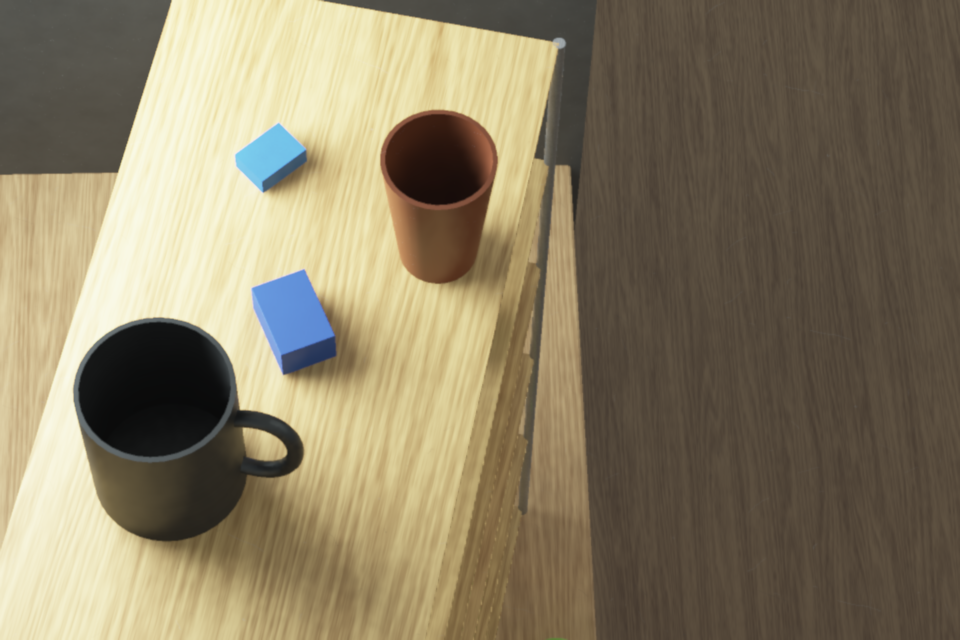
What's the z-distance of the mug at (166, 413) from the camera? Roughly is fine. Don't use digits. five feet
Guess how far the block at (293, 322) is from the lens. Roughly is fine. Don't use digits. five feet
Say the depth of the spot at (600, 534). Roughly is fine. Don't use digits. eleven feet
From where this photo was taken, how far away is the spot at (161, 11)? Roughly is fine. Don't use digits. seven feet
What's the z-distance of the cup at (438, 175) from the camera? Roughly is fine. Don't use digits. five feet
